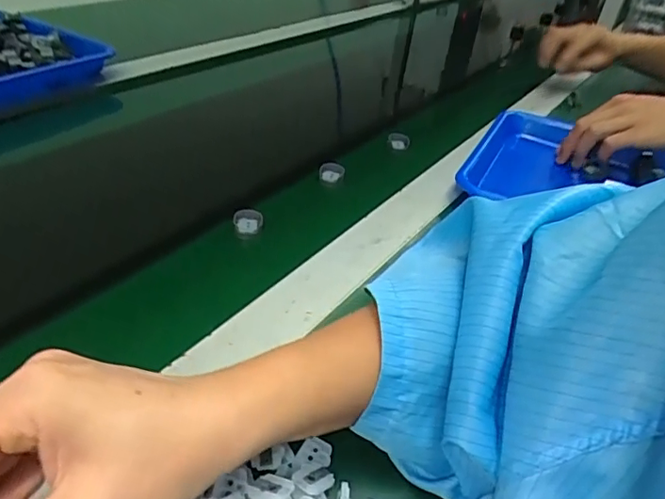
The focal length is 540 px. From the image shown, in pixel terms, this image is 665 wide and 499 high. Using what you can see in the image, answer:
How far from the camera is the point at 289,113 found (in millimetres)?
1100

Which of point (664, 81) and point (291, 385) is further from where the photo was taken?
point (664, 81)

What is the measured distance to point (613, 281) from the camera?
23.3 cm

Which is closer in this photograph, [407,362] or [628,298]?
[628,298]

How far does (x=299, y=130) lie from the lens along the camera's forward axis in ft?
3.836

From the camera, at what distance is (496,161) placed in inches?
23.12

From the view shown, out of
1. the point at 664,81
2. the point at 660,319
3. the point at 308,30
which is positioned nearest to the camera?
the point at 660,319

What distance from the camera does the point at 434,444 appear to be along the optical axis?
10.93 inches

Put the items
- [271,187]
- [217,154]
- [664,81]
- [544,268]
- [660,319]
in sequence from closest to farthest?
[660,319]
[544,268]
[664,81]
[217,154]
[271,187]

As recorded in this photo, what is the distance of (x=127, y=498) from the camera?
0.185m

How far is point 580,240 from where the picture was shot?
0.888ft

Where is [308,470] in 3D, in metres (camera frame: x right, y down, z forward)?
(-0.012, 0.114, 0.279)

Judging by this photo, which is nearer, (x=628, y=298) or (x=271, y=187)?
(x=628, y=298)

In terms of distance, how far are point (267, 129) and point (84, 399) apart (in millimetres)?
996

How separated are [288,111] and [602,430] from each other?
3.147 feet

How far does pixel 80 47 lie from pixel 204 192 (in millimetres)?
560

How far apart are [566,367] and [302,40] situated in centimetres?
92.4

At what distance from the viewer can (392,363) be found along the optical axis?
10.44 inches

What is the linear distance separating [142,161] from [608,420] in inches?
42.99

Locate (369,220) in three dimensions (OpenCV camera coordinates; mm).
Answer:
(34, -26, 485)

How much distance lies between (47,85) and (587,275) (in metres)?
0.694

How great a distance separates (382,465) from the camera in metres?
0.294

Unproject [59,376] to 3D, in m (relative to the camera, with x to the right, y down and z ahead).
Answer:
(-0.097, 0.045, 0.191)
